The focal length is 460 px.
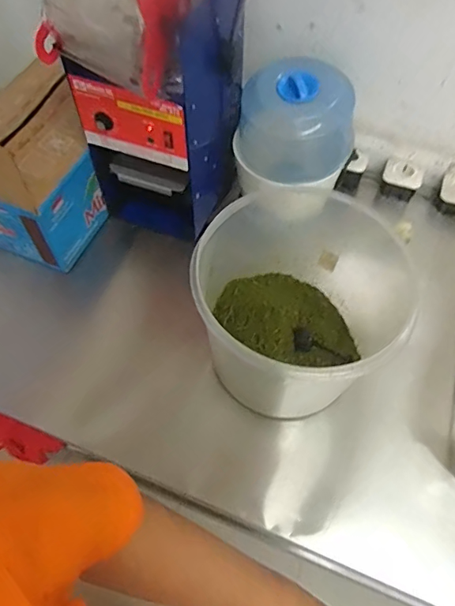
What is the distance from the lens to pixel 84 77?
2.331ft

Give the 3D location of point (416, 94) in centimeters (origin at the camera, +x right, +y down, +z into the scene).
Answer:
(37.1, -40.9, 90.8)

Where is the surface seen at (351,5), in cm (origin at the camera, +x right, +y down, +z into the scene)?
(22.3, -53.3, 82.9)

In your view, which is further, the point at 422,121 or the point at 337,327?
the point at 422,121

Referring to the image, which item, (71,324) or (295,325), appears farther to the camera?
(71,324)

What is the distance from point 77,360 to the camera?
1318mm

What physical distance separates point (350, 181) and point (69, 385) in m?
0.94

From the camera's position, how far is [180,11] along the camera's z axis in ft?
2.14

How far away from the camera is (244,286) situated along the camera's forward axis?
80.3 centimetres

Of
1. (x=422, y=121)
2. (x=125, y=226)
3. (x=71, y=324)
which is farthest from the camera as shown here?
(x=71, y=324)

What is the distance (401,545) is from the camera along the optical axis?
83.3cm

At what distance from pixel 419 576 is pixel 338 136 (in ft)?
2.59

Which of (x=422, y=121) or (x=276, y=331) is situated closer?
(x=276, y=331)

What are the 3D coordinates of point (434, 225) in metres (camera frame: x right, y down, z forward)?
(0.473, -0.177, 1.057)

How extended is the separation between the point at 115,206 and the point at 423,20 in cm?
67.5

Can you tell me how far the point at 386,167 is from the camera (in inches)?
40.65

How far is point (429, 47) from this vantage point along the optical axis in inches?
32.88

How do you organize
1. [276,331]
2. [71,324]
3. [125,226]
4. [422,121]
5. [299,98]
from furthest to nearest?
[71,324] > [125,226] > [422,121] > [299,98] > [276,331]

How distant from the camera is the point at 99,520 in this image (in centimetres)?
34.2

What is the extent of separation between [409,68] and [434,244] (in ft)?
1.27

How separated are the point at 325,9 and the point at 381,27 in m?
0.11

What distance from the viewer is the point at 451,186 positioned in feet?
3.23

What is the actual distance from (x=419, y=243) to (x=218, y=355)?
2.026 feet
